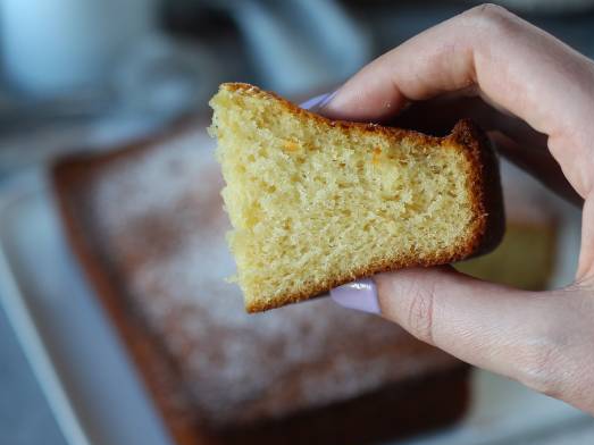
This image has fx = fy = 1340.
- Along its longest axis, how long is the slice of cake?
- 6.8 cm
